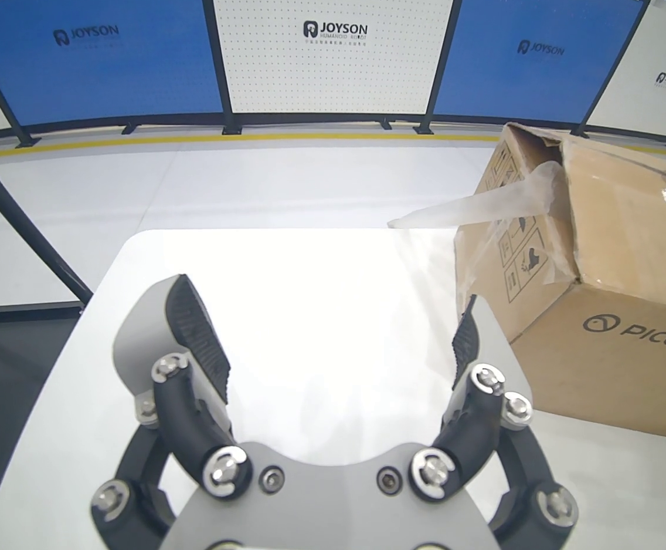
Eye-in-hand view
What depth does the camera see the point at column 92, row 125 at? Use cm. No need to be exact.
190
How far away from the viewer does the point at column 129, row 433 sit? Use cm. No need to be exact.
23
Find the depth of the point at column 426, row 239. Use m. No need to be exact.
0.41
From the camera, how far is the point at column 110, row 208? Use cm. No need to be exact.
140
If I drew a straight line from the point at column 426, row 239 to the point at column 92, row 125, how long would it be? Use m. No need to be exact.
2.58
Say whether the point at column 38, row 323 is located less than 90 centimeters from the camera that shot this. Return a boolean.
True
